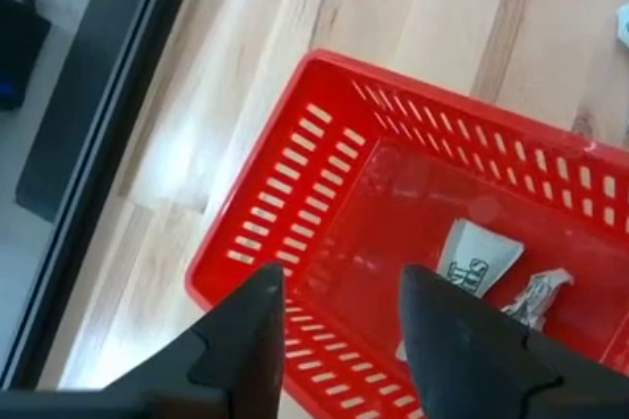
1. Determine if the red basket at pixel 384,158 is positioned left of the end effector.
Nope
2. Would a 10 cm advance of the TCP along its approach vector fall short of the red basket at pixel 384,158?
Yep
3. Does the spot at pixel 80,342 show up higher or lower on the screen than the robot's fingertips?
Lower
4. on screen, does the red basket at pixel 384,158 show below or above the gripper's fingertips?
Above
